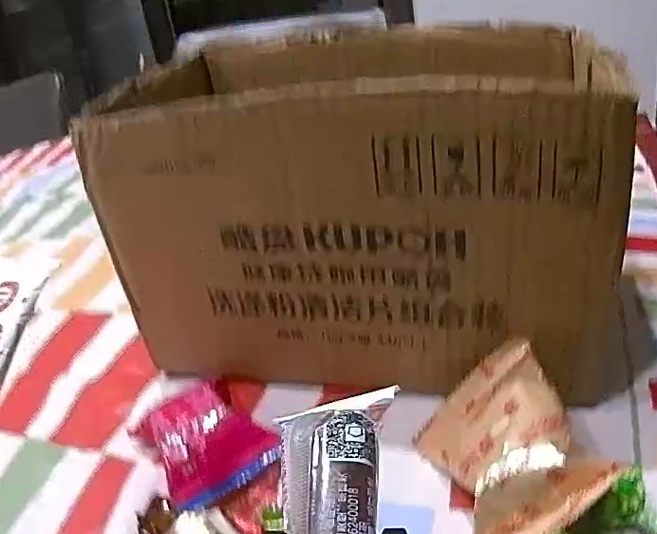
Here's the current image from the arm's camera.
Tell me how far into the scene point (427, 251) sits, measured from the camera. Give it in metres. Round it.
In camera coordinates, point (427, 251) has a depth of 0.23 m.
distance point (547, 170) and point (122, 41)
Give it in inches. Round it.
Measured in 3D, the distance from point (547, 170) to point (122, 41) is 73 in.
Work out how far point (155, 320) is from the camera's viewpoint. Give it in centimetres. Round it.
The depth of point (155, 320) is 29 cm.
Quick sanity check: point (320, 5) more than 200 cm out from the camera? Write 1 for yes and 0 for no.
0
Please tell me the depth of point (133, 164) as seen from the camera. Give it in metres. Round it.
Looking through the camera, point (133, 164) is about 0.24 m away.
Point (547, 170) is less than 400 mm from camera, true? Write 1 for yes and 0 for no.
1
